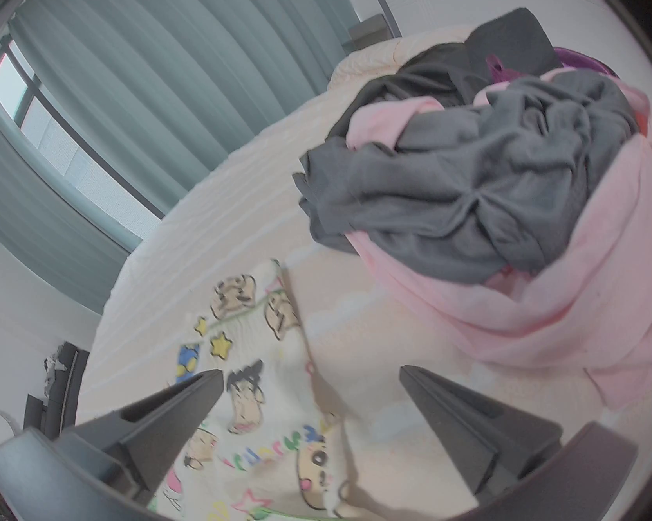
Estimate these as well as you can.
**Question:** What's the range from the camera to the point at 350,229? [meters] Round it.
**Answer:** 0.15

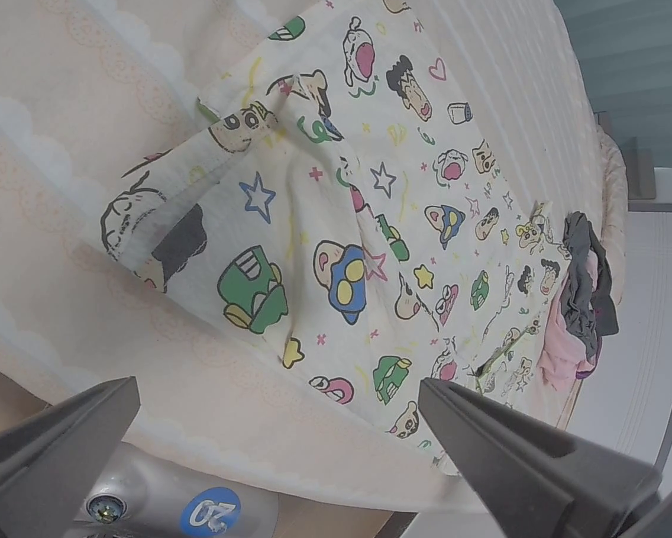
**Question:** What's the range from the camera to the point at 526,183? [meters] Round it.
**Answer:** 0.44

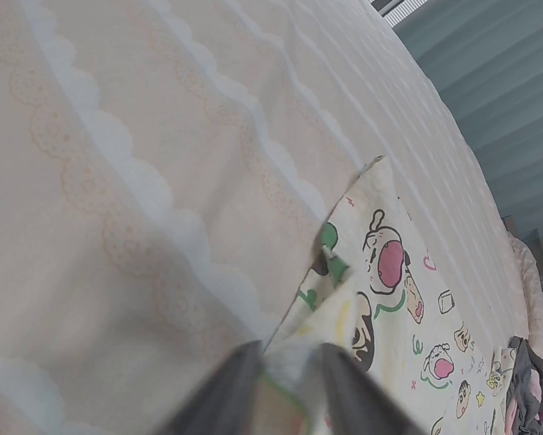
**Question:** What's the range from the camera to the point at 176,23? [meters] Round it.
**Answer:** 0.13

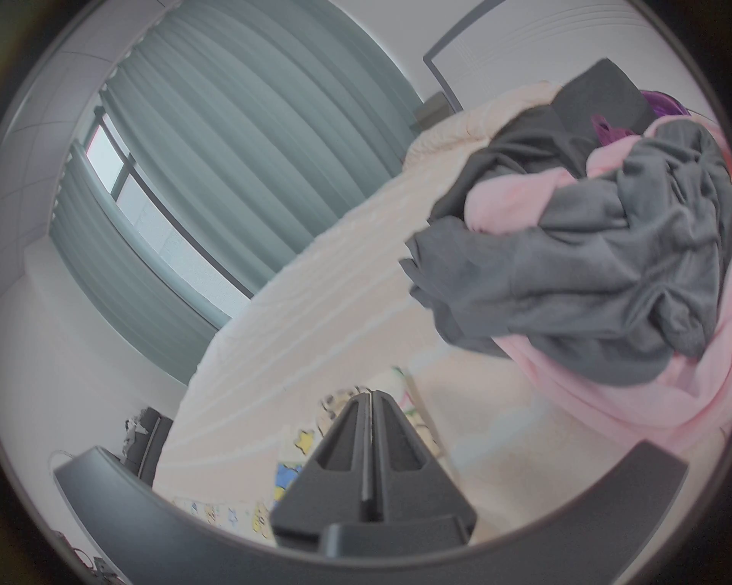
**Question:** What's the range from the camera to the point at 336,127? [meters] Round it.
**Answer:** 0.94

